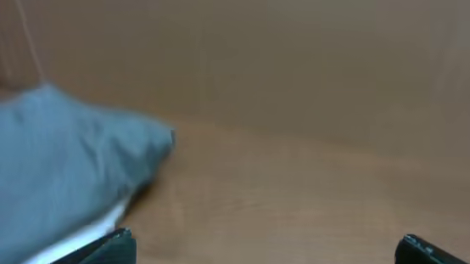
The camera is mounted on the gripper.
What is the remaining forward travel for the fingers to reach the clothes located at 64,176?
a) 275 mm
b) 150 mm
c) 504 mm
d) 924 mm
b
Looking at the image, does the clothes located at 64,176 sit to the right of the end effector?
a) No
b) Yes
a
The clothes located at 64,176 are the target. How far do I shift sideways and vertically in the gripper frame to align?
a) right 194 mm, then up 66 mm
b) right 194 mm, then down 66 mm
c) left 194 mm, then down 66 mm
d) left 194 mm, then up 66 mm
c
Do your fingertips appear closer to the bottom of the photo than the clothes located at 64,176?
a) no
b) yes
b
